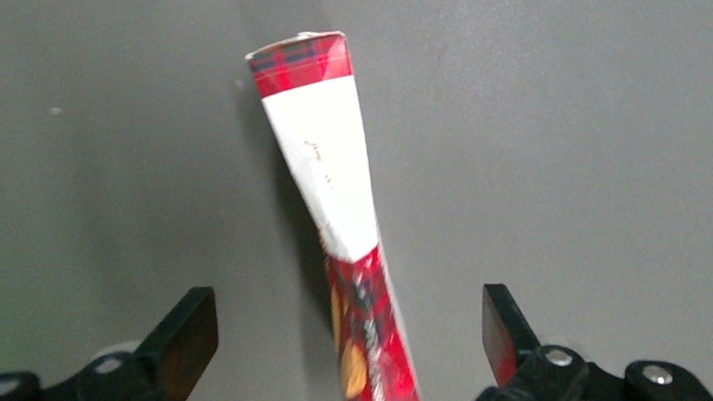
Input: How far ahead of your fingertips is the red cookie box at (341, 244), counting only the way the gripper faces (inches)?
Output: about 1.1 inches
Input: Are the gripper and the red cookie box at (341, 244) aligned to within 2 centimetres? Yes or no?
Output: yes
